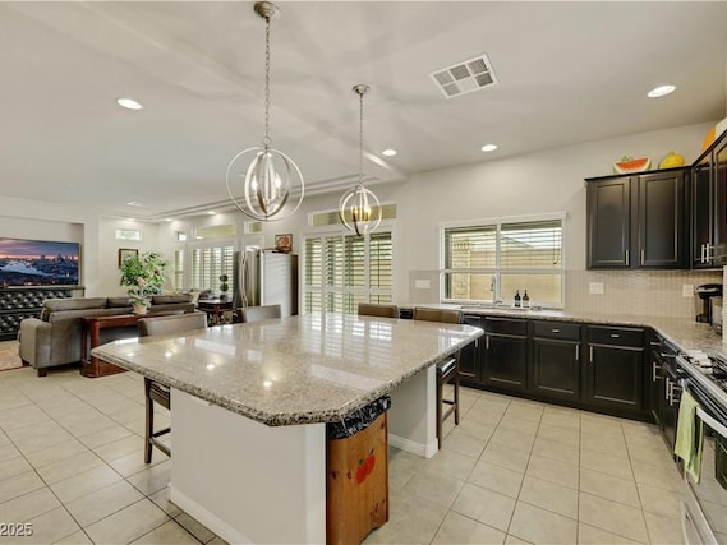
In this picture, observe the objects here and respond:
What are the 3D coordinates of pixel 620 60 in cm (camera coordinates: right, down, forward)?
(176, -145, 233)

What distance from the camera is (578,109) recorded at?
304 centimetres

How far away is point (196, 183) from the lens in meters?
5.50

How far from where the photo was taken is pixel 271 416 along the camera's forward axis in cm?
103

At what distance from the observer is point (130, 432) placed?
9.63ft

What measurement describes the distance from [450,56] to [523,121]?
1.39 m

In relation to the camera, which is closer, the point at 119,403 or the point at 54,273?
the point at 119,403

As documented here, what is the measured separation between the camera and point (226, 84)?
258 centimetres

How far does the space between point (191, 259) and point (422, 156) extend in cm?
668

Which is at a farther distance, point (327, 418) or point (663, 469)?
point (663, 469)

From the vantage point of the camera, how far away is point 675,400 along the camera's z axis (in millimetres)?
2320

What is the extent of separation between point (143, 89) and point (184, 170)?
90.6 inches

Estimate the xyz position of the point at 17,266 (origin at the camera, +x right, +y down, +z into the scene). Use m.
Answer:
(-7.00, -0.13, 7.09)

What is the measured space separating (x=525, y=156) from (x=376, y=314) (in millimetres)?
2702

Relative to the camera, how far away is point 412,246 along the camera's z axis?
5.09m

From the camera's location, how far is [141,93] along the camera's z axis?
273cm

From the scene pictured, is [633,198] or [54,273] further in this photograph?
[54,273]

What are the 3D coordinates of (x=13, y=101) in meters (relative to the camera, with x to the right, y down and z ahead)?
(-2.88, -1.41, 2.88)

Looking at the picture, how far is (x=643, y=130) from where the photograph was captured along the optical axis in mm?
3482

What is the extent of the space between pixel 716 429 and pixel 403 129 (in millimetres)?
3164

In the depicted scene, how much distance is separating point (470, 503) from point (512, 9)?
2.83 m

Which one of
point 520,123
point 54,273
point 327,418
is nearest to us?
point 327,418

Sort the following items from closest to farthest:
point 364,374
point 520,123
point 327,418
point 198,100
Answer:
point 327,418 < point 364,374 < point 198,100 < point 520,123
